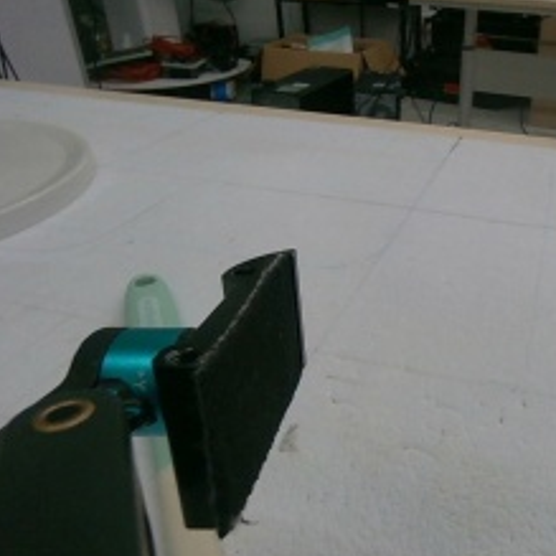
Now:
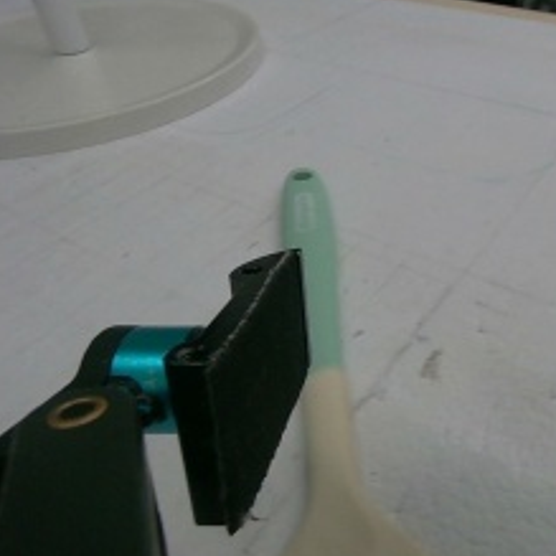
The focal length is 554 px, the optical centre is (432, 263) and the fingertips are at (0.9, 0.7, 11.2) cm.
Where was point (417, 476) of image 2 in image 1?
[283, 544]
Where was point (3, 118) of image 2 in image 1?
out of view
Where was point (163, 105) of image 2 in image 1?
out of view
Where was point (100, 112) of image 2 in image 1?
out of view
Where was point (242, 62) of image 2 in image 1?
[72, 178]
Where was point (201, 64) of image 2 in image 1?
[26, 183]
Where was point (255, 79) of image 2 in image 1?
[87, 195]
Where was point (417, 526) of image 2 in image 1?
out of view
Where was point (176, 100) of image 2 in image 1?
out of view
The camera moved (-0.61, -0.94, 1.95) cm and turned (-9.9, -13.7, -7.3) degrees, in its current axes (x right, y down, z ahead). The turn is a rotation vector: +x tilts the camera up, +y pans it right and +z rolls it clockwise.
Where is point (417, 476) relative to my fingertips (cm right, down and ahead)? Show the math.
Match in image 1: (283, 544)
Lens distortion: small
With the camera's turn undone = (283, 544) rotated by (9.9, 13.7, 7.3) degrees = (399, 413)
Shift in y = 413 - 476 = -63 px
Pixels from centre = 413 - 263 = 150 px
Depth = (focal length * move down - pixels from centre * move ahead) / shift = (554 * (-0.94) - 150 * 1.95) / (-63) = (-520.76 - 292.5) / (-63) = -813.26 / (-63) = 12.9 cm
Right of the camera = (x - centre x) * depth / focal length = (417 - 432) * 12.9 / 554 = -0.3 cm
Down from the camera = (y - centre y) * depth / focal length = (476 - 263) * 12.9 / 554 = 5.0 cm
Offset = (right, down, depth) - fingertips = (-0.3, 5.0, 12.9) - (0.9, 0.7, 11.2) = (-1.2, 4.3, 1.7) cm
Would the fingertips close on that exact spot? no
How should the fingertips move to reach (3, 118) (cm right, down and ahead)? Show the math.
Match in image 1: out of view, so can't triangulate
Depth ~ 25.8 cm
Right of the camera ~ -20.2 cm
Down from the camera ~ -6.9 cm
Offset = (right, down, depth) - fingertips = (-20.2, -6.9, 25.8) - (0.9, 0.7, 11.2) = (-21.1, -7.6, 14.6) cm
Would the fingertips close on that exact spot? no
